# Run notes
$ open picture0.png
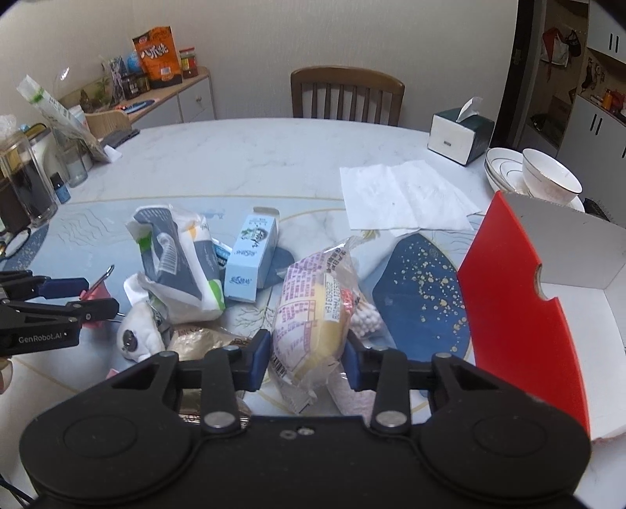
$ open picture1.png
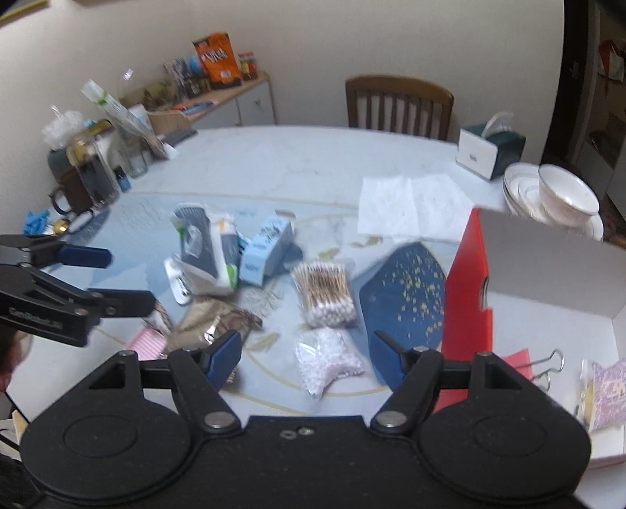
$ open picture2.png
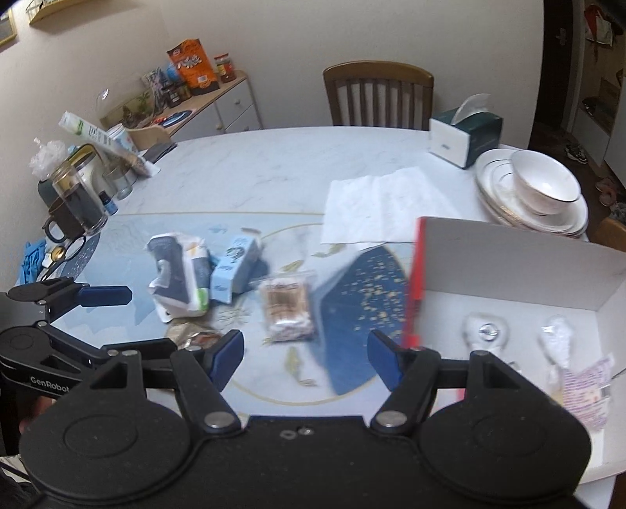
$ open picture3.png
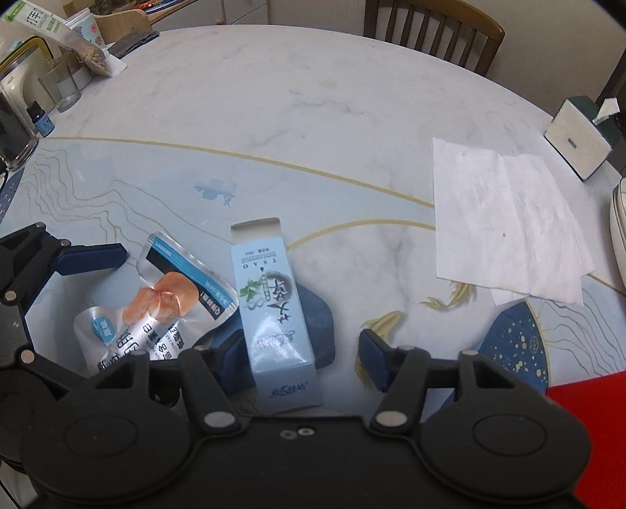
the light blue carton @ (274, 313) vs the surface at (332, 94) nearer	the light blue carton @ (274, 313)
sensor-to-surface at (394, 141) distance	226 mm
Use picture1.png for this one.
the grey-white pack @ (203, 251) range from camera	280 mm
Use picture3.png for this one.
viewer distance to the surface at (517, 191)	207 mm
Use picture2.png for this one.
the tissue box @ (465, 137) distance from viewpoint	383 mm
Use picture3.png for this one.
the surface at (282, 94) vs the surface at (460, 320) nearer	the surface at (460, 320)
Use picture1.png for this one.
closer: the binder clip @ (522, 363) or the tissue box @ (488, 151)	the binder clip
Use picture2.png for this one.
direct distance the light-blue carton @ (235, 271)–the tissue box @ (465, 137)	406 mm
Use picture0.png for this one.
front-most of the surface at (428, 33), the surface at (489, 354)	the surface at (489, 354)
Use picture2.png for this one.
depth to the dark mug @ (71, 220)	500 mm
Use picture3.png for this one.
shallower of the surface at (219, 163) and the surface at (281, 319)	the surface at (281, 319)
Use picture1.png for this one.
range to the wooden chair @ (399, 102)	1029 mm
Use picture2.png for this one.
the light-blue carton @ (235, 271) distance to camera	335 mm
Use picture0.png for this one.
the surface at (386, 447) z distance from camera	48 mm
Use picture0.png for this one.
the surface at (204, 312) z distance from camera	204 mm
